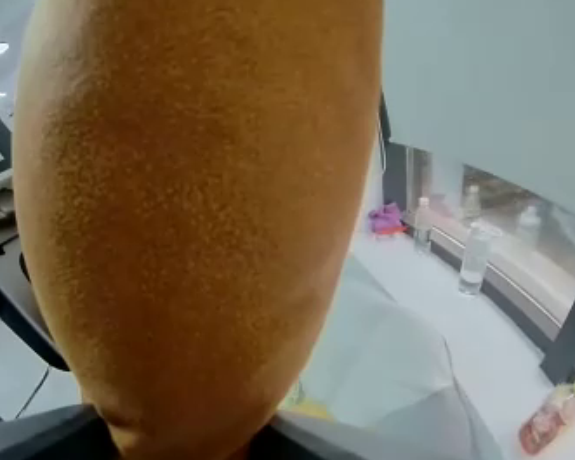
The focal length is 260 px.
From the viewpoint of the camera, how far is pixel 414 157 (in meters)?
1.271

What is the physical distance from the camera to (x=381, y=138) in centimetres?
123.6

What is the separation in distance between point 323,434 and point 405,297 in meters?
0.963

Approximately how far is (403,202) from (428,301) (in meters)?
0.589

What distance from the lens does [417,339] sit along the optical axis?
25.71 inches

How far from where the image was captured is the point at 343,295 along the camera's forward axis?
0.812 m

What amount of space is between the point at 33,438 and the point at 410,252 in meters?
1.266

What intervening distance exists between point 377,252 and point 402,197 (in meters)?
0.335

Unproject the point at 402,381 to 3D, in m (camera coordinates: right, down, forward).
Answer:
(0.318, 0.362, 0.629)

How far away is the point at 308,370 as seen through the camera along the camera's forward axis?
0.808 m

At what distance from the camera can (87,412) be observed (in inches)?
1.93

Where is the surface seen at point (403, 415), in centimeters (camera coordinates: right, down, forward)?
(32.6, 43.3, 58.0)

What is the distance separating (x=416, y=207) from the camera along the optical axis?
4.467 ft

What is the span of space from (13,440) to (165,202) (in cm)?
6.7

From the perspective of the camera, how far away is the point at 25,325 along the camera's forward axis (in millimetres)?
91

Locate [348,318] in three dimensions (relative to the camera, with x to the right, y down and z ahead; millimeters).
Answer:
(187, 250, 772)

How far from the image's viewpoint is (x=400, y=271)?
3.451ft
